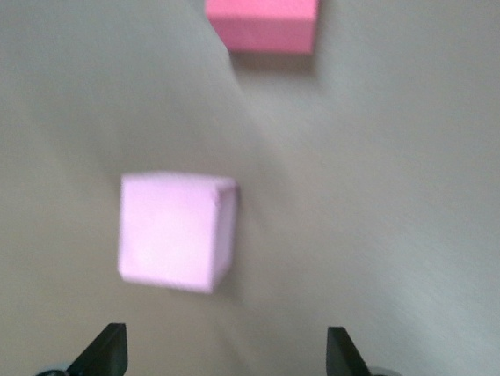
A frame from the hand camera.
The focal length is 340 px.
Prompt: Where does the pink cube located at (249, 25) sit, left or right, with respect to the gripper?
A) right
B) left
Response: A

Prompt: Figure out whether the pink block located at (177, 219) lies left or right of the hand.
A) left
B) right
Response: A

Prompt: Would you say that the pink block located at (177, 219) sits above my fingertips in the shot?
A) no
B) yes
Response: B

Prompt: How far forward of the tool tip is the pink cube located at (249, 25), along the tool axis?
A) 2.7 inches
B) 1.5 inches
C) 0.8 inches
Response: B

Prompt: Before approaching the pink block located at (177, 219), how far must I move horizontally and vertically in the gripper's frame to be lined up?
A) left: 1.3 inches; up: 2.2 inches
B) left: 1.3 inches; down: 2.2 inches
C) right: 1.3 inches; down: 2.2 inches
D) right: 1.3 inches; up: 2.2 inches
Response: A

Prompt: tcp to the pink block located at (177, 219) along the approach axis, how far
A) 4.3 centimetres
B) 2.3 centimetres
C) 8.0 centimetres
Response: A

